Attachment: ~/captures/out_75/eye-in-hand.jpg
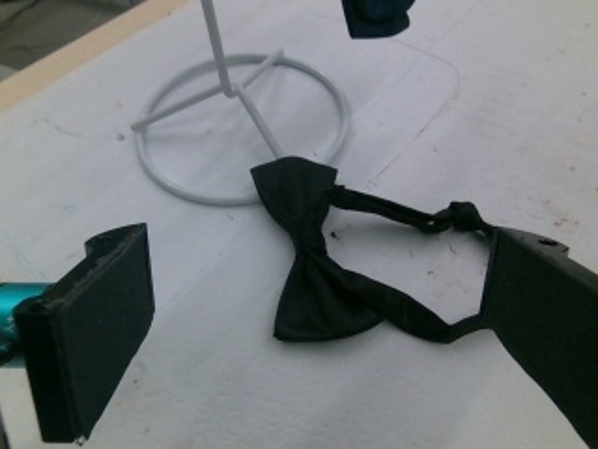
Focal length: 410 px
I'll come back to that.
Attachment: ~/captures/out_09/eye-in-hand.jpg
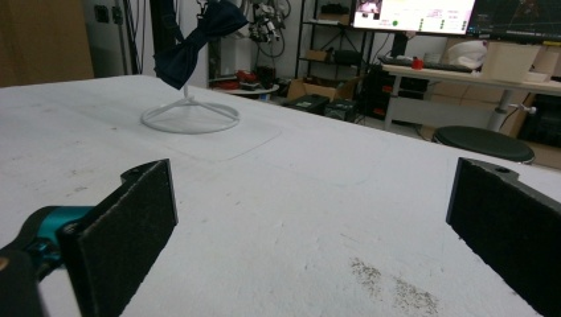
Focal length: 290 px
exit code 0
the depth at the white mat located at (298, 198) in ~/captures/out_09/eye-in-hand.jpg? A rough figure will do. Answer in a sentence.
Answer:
As far as I can tell, the white mat located at (298, 198) in ~/captures/out_09/eye-in-hand.jpg is 0.25m from the camera.
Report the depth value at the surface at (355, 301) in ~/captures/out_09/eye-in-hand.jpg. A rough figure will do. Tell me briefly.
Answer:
The depth of the surface at (355, 301) in ~/captures/out_09/eye-in-hand.jpg is 0.16m.
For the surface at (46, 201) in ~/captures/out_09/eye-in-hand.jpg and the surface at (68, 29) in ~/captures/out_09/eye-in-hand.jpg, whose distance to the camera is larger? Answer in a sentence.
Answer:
Out of the surface at (46, 201) in ~/captures/out_09/eye-in-hand.jpg and the surface at (68, 29) in ~/captures/out_09/eye-in-hand.jpg, the one further from the camera is the surface at (68, 29) in ~/captures/out_09/eye-in-hand.jpg.
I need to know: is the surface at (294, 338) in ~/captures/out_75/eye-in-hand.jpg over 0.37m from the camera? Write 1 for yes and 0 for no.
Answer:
0
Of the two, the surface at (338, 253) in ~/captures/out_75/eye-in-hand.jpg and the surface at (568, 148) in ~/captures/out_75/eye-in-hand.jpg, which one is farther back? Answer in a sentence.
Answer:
Between the surface at (338, 253) in ~/captures/out_75/eye-in-hand.jpg and the surface at (568, 148) in ~/captures/out_75/eye-in-hand.jpg, the greater distance from the camera belongs to the surface at (568, 148) in ~/captures/out_75/eye-in-hand.jpg.
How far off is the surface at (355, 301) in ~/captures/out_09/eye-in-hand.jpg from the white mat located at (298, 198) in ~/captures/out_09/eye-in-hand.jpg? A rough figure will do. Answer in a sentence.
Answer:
A straight line from the white mat located at (298, 198) in ~/captures/out_09/eye-in-hand.jpg to the surface at (355, 301) in ~/captures/out_09/eye-in-hand.jpg would be 0.10m long.
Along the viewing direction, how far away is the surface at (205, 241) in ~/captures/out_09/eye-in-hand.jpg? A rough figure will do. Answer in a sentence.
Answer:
Seen from the camera, the surface at (205, 241) in ~/captures/out_09/eye-in-hand.jpg lies at a depth of 0.19m.
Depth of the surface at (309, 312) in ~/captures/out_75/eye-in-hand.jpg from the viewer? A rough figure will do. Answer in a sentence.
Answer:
From the lens, the surface at (309, 312) in ~/captures/out_75/eye-in-hand.jpg is about 0.18m away.
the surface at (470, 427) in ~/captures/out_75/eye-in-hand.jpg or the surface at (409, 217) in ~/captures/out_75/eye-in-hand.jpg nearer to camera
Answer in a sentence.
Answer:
The surface at (470, 427) in ~/captures/out_75/eye-in-hand.jpg and the surface at (409, 217) in ~/captures/out_75/eye-in-hand.jpg differ in depth, and the closer of them is the surface at (470, 427) in ~/captures/out_75/eye-in-hand.jpg.
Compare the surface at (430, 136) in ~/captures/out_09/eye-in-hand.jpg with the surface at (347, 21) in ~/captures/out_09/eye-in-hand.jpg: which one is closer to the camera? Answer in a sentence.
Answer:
In the depth comparison of the surface at (430, 136) in ~/captures/out_09/eye-in-hand.jpg and the surface at (347, 21) in ~/captures/out_09/eye-in-hand.jpg, the closer one is the surface at (430, 136) in ~/captures/out_09/eye-in-hand.jpg.
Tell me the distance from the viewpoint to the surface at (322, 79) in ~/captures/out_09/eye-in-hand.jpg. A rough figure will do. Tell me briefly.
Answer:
The surface at (322, 79) in ~/captures/out_09/eye-in-hand.jpg is at a depth of 2.84m.
